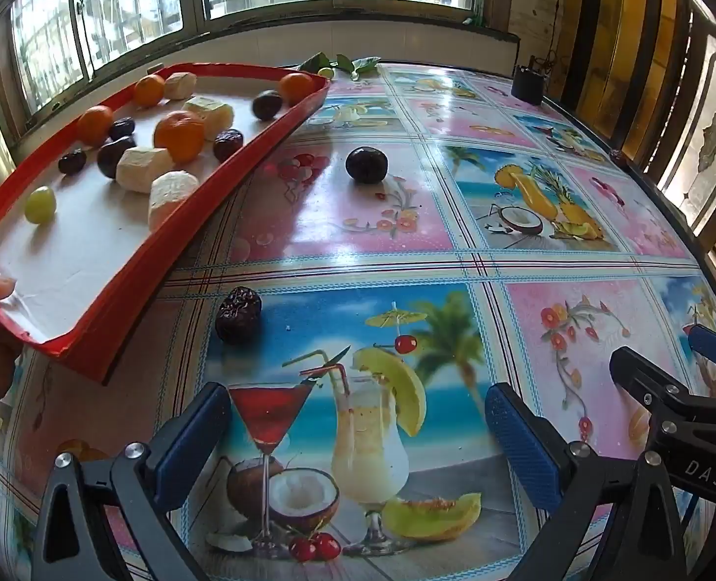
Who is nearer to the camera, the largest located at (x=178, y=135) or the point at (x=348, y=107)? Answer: largest located at (x=178, y=135)
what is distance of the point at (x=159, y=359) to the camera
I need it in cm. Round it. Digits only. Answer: 12
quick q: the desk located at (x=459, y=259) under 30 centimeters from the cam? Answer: yes
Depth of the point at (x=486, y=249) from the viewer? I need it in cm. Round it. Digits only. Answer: 16
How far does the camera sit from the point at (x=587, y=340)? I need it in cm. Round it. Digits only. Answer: 12
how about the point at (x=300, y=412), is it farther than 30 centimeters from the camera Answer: no
